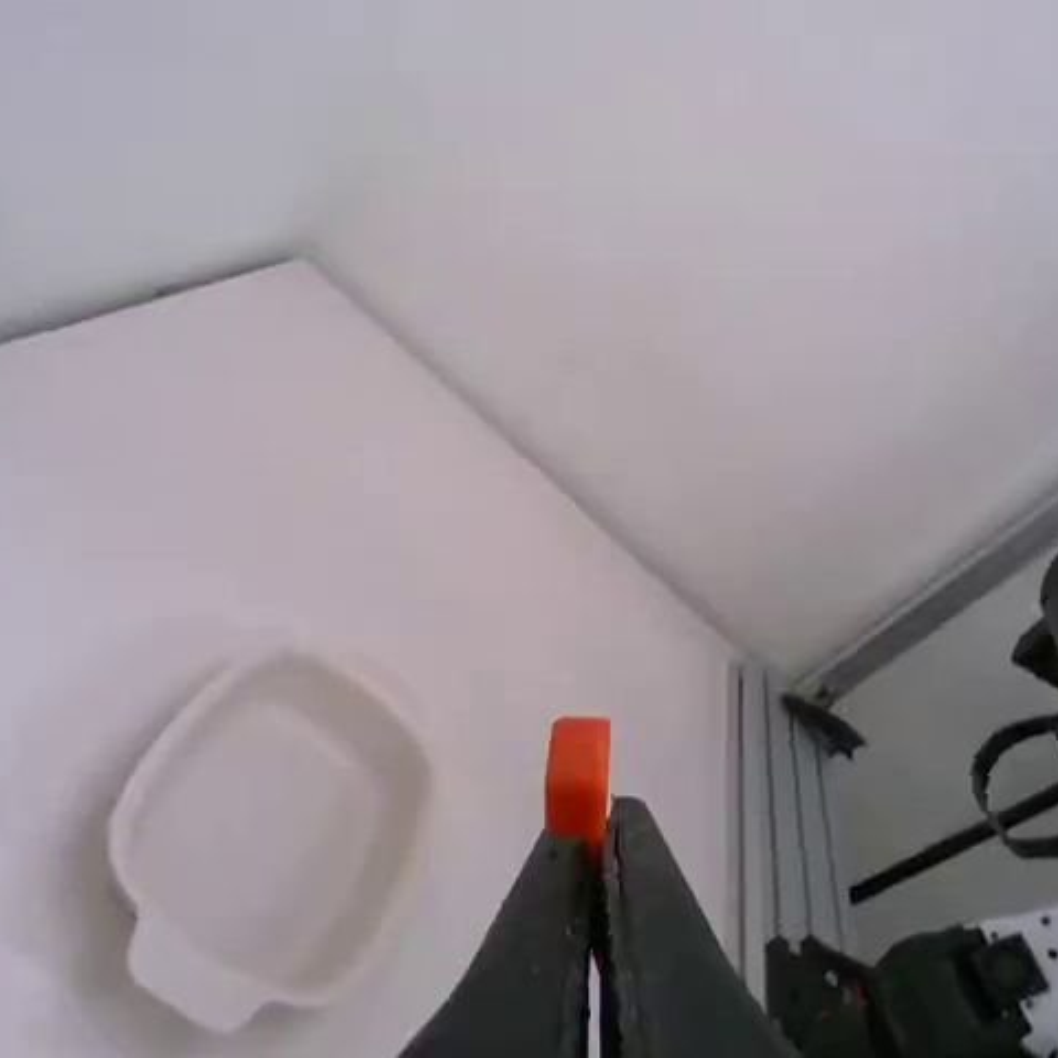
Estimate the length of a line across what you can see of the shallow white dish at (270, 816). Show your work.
Real size ~ 14.7 cm
Edges: (146, 753), (388, 918)
Size in pixels = sqrt((388 - 146)**2 + (918 - 753)**2) = 293 px
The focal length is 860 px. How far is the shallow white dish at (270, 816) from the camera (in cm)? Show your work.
Depth = focal length * real size / size in pixels = 860 * 14.7 / 293 = 43.1 cm
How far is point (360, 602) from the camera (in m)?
0.638
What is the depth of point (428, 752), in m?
0.523
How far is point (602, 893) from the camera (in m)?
0.080
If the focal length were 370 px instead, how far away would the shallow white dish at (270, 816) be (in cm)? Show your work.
Depth = focal length * real size / size in pixels = 370 * 14.7 / 293 = 18.6 cm
